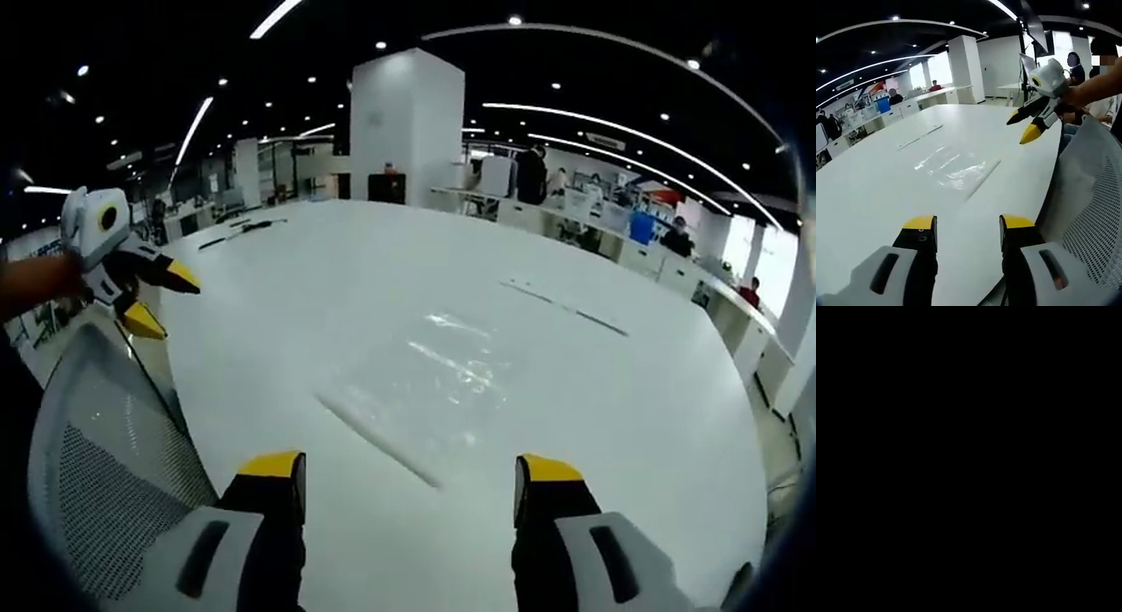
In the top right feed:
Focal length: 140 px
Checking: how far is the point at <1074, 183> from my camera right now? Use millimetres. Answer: About 223 mm.
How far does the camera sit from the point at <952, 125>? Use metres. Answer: Roughly 0.724 m from the viewpoint.
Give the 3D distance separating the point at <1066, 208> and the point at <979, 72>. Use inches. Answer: That's roughly 192.3 in.
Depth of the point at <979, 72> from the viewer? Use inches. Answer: I'd estimate 161.7 in.
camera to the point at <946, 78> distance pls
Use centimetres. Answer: Roughly 533.0 cm.
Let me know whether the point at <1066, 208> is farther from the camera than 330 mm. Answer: nope
